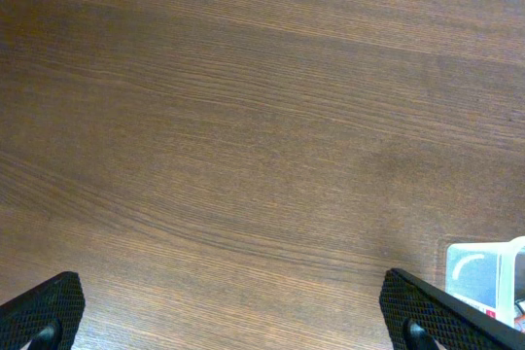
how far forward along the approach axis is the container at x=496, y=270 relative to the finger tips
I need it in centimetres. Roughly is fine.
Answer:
18 cm
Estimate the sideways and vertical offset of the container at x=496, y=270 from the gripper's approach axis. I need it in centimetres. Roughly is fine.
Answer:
right 27 cm / down 16 cm
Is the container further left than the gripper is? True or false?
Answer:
false
